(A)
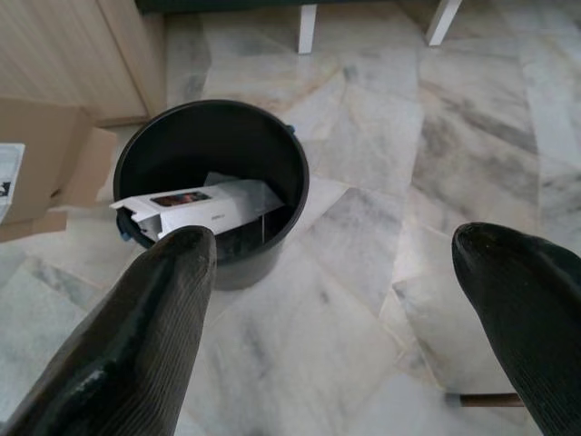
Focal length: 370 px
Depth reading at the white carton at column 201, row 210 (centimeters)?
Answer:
60.6
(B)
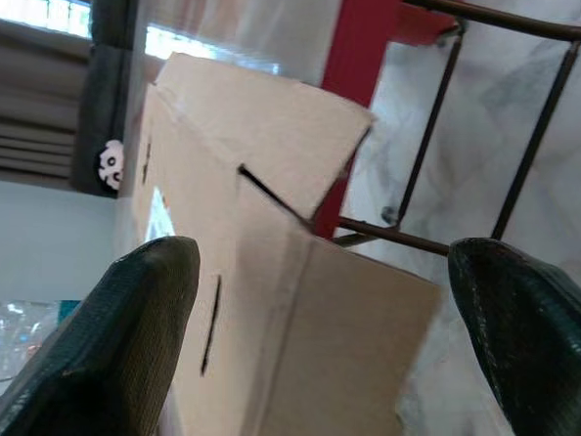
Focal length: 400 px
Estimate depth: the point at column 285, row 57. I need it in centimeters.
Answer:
12.5
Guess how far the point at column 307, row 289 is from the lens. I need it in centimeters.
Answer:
9.3
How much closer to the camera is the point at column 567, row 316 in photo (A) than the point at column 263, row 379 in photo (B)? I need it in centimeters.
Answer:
3.8
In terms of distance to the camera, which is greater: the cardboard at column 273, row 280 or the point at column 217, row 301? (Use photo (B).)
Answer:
point at column 217, row 301
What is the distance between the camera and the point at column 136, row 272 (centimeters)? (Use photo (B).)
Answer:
7.2
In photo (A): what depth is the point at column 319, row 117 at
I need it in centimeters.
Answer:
95.2
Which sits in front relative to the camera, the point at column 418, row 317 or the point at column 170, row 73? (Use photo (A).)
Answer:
point at column 418, row 317
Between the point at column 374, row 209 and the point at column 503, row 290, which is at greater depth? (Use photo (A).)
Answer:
point at column 374, row 209
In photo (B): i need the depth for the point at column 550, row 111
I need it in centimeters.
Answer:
63.4
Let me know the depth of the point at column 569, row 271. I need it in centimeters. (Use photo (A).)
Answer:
6.7
